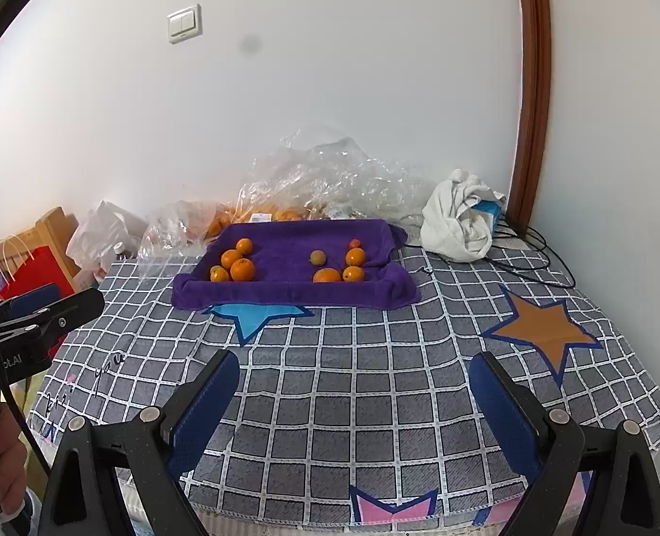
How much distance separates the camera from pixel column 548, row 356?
28.4 cm.
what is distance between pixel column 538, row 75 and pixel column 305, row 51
53.0 cm.
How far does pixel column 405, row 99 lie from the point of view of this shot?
56.2 cm.
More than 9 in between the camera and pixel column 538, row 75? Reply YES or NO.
YES.
